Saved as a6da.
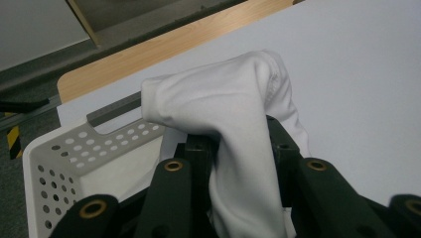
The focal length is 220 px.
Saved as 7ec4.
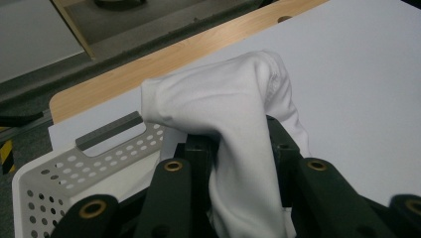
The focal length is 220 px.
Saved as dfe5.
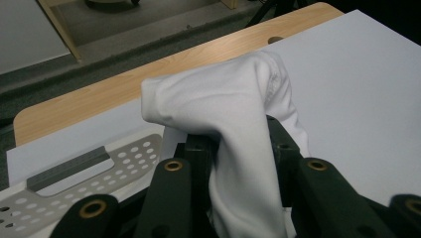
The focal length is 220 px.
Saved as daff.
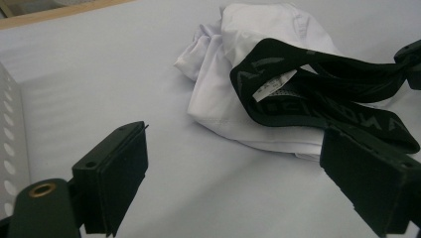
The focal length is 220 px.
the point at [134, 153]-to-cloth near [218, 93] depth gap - 10.2 centimetres
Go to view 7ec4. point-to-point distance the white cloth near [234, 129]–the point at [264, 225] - 3.5 centimetres
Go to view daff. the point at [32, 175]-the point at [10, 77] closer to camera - the point at [32, 175]
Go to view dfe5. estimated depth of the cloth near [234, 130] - 7.8 centimetres
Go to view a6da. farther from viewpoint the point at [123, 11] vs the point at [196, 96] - the point at [123, 11]
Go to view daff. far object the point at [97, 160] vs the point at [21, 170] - the point at [21, 170]
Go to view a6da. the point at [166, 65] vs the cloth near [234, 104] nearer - the cloth near [234, 104]
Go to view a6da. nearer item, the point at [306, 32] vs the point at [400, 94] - the point at [400, 94]
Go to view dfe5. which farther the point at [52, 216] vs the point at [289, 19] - the point at [289, 19]
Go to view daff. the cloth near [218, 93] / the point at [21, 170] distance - 14.9 centimetres
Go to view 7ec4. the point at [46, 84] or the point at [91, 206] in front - the point at [91, 206]
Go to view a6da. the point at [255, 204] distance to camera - 7.4 centimetres
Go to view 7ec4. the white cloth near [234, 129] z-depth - 7.8 centimetres
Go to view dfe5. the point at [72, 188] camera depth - 24.3 centimetres
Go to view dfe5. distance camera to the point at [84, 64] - 129.9 centimetres
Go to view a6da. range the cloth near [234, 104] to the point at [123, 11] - 174.5 centimetres
